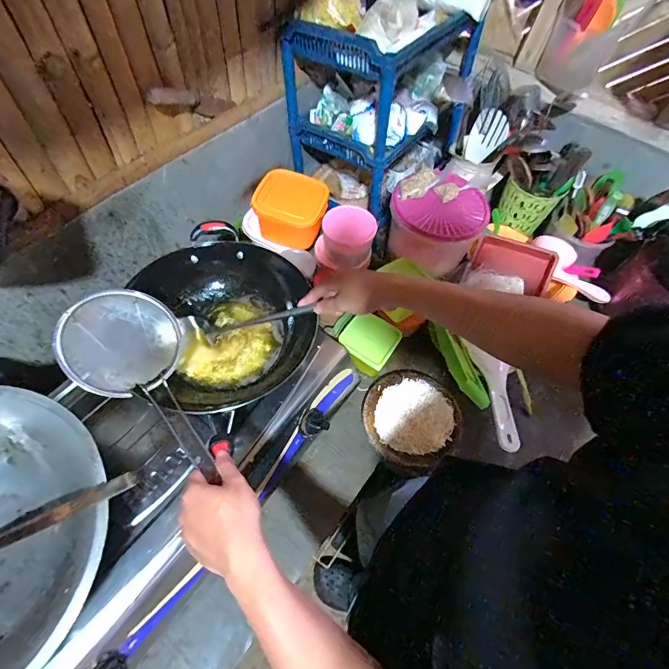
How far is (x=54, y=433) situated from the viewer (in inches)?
19.16

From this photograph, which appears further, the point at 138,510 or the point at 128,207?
the point at 128,207

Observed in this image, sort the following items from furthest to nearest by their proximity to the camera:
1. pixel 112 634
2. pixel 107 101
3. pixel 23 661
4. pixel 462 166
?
1. pixel 462 166
2. pixel 107 101
3. pixel 112 634
4. pixel 23 661

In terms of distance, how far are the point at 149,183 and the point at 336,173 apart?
0.541 m

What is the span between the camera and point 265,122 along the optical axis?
821 millimetres

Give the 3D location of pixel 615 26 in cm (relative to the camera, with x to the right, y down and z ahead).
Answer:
(56.7, -62.2, 76.8)

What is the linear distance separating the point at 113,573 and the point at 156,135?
67.5 centimetres

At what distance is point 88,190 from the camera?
60.9 cm

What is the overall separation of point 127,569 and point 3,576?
140 millimetres

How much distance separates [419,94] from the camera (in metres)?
0.883

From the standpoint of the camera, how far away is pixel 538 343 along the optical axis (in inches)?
16.49

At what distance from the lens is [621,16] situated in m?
0.750

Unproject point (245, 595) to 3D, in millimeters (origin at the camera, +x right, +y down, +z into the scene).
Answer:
(-81, 237, 345)

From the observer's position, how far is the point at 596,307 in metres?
0.904

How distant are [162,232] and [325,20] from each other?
493mm

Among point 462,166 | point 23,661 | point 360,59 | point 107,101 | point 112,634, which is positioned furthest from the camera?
point 462,166

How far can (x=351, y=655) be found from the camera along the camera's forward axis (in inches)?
12.56

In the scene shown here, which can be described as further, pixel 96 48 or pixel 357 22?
pixel 357 22

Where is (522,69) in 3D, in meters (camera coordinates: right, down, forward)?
(0.430, -0.604, 0.866)

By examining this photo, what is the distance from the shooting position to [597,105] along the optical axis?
81.2cm

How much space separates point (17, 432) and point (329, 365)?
457 millimetres

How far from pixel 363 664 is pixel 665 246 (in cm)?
95.7
